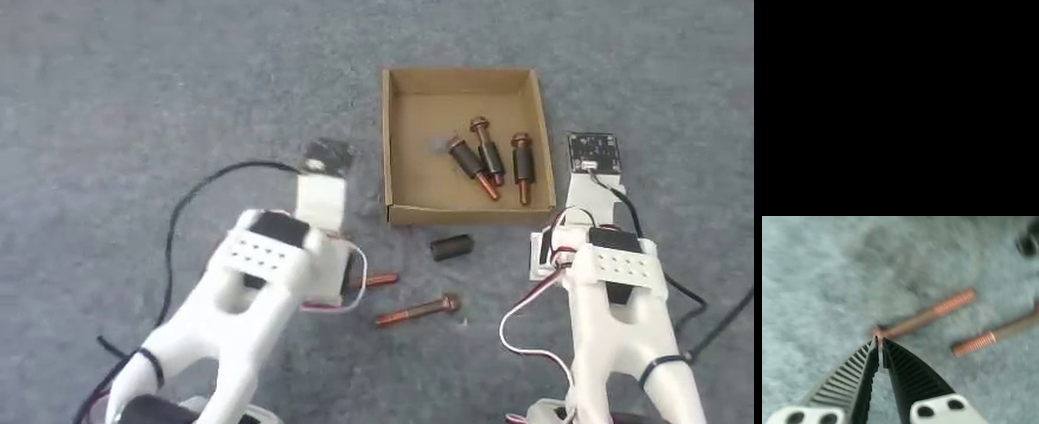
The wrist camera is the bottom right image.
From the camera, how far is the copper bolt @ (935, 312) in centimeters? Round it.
13 centimeters.

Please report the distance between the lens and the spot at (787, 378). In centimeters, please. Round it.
16 centimeters.

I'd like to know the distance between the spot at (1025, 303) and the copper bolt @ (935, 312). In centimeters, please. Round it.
6 centimeters.

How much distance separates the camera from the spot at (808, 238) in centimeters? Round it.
11 centimeters.

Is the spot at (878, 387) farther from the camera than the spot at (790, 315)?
Yep.

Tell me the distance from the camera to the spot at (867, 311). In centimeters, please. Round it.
13 centimeters.

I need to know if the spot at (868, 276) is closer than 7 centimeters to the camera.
Nope.

